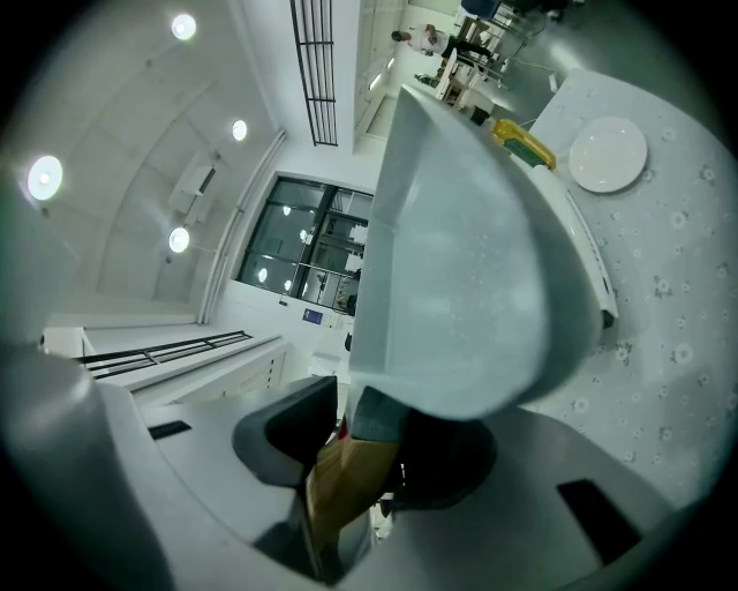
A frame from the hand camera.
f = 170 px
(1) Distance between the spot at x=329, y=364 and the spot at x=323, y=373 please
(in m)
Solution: 0.261 meters.
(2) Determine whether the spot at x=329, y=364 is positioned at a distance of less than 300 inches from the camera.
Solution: Yep.
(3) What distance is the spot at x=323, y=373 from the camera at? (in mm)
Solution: 3808 millimeters.
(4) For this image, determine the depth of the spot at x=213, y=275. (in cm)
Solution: 357.8 centimeters.
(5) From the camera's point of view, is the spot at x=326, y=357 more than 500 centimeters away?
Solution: Nope.
